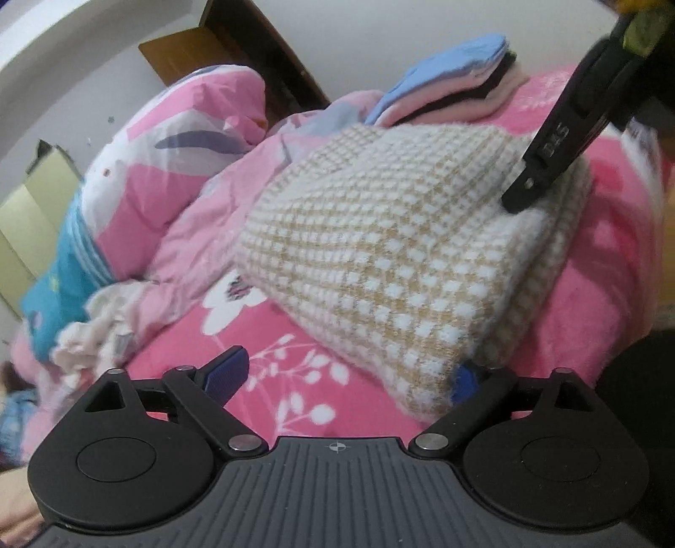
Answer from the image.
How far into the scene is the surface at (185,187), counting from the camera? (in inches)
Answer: 27.0
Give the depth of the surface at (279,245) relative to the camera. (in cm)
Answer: 26.4
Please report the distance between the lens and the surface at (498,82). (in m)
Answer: 0.389
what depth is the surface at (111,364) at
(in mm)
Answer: 527
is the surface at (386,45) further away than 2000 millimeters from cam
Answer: no
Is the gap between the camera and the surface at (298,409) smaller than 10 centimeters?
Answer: no
